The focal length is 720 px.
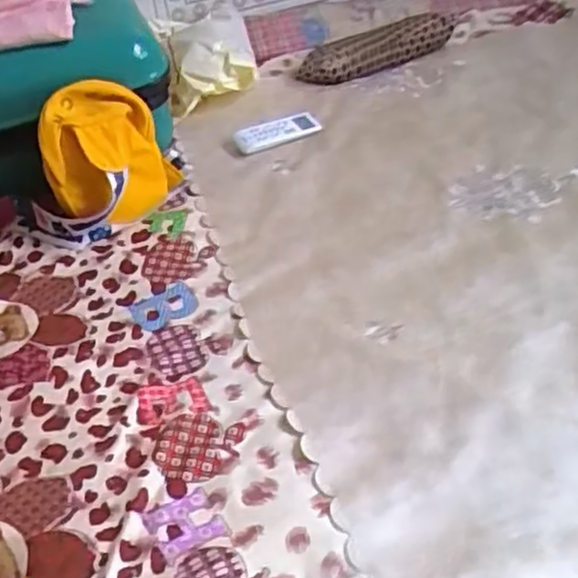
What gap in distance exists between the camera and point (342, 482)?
645 millimetres

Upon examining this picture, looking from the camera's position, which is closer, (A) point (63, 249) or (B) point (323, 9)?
(A) point (63, 249)

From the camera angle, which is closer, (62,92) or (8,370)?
(8,370)

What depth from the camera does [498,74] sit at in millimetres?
1181

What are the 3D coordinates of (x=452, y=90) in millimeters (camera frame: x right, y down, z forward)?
(268, -325, 1171)

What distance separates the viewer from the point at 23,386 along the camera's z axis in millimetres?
759

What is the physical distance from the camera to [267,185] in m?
1.006

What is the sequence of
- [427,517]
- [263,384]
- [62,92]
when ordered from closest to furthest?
1. [427,517]
2. [263,384]
3. [62,92]

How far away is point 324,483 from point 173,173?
0.482 metres

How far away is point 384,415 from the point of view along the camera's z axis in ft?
2.293

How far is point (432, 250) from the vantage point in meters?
0.893

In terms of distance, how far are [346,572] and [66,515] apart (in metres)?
0.254

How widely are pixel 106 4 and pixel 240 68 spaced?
0.224 m

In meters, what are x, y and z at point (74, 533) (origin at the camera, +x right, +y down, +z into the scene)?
(-0.188, 0.214, 0.630)

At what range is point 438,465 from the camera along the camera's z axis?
653mm

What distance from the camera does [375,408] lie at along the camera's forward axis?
2.316ft

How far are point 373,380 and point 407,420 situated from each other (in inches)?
2.42

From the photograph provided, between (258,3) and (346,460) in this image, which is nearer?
(346,460)

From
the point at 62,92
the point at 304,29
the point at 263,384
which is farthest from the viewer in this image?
the point at 304,29

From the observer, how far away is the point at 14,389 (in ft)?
2.482

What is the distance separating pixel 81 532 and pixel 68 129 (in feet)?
1.538

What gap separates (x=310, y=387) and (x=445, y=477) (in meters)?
0.165

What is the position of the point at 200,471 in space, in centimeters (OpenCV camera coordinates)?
(-8.2, 16.9, 66.6)
